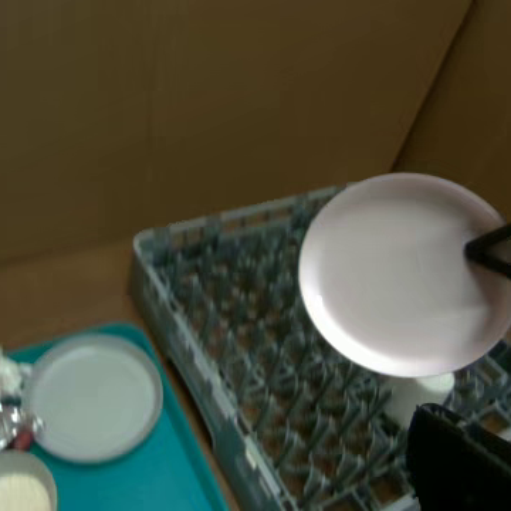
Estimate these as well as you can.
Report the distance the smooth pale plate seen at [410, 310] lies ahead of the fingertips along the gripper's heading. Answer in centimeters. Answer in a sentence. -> To be level with the smooth pale plate seen at [410, 310], the gripper must still advance 29.6 cm.
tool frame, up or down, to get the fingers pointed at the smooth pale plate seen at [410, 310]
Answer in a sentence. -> To aim directly at the smooth pale plate seen at [410, 310], the end effector must shift, in its own frame, down.
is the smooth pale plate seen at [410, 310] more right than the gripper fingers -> Yes
